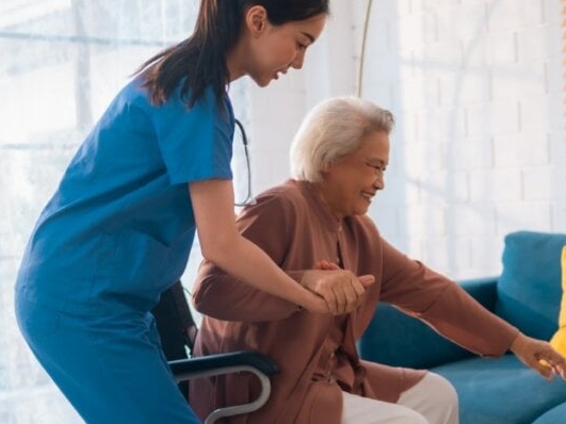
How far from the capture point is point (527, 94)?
4048mm

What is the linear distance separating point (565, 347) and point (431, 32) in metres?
1.68

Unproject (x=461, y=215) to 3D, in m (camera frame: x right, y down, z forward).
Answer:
(0.73, 0.01, 4.33)

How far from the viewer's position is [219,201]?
188cm

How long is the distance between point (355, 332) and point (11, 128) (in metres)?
1.79

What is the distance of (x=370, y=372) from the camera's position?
2.62m

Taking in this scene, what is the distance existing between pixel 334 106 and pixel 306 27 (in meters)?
0.53

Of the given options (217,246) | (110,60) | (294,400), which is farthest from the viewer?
(110,60)

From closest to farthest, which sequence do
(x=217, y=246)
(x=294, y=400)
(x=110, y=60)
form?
(x=217, y=246) < (x=294, y=400) < (x=110, y=60)

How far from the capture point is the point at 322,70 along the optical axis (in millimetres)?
4758

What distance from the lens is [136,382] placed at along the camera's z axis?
6.33 feet

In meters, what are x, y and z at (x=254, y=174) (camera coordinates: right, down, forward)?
(-0.12, -0.16, 4.62)

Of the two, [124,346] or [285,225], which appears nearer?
[124,346]

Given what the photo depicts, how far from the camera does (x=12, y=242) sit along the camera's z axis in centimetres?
382

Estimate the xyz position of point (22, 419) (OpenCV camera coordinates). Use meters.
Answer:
(-0.92, 0.74, 3.85)

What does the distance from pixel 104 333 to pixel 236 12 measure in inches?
25.0

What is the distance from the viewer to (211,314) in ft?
7.52

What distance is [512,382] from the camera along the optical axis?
3.08m

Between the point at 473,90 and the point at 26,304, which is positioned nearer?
the point at 26,304

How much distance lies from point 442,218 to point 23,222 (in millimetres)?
1672

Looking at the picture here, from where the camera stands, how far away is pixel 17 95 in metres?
3.86

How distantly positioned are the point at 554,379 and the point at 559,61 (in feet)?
4.57

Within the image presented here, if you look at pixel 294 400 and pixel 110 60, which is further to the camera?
pixel 110 60
